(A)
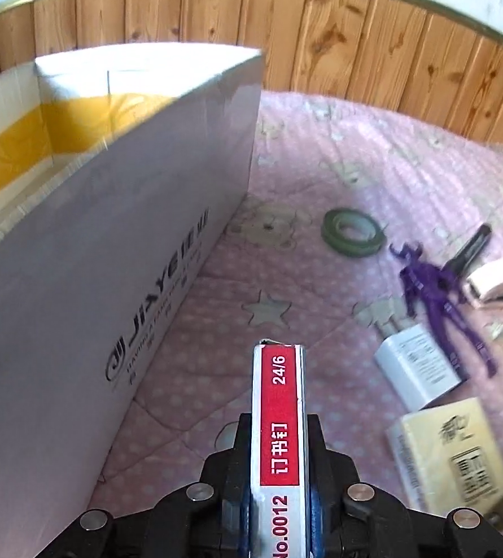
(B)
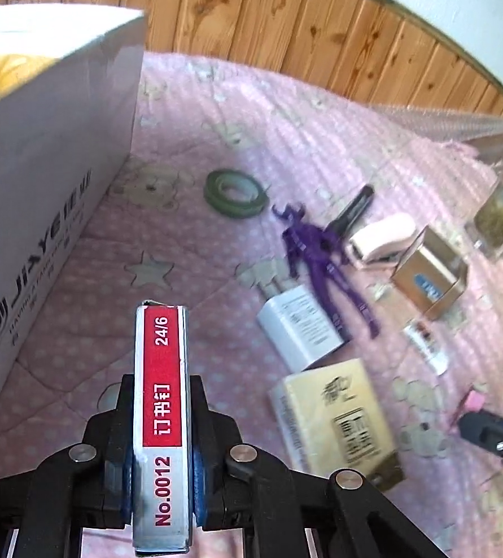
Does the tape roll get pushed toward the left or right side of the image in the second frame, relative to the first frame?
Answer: Left.
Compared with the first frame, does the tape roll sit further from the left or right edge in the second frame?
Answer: Right.
